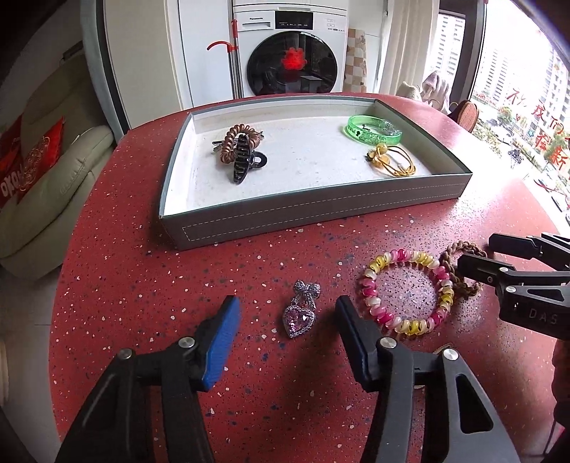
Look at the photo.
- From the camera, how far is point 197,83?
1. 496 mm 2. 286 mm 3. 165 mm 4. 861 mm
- 4.
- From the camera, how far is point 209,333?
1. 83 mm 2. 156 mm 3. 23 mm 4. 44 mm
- 1.
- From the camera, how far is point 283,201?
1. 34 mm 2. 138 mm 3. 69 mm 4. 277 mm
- 2.
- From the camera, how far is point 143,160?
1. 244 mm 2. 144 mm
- 1.
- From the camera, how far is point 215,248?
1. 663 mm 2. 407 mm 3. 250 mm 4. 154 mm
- 4.
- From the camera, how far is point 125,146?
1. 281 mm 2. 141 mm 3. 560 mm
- 1.
